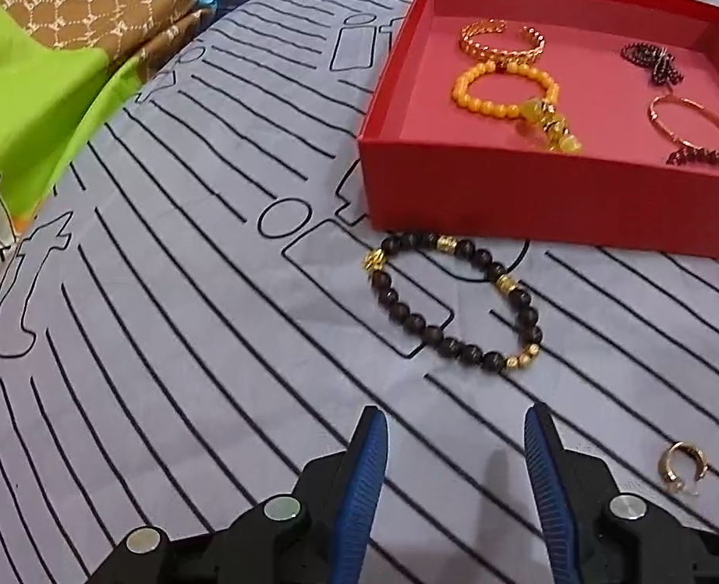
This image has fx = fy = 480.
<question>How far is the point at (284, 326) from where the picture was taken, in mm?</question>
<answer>187</answer>
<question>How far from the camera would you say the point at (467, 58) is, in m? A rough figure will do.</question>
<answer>0.29</answer>
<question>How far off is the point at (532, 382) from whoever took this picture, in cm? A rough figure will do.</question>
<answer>16</answer>
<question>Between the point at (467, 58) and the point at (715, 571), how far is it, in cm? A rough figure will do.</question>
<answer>31</answer>
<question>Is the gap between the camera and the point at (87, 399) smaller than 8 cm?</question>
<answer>nope</answer>
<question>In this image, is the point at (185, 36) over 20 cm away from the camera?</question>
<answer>yep</answer>
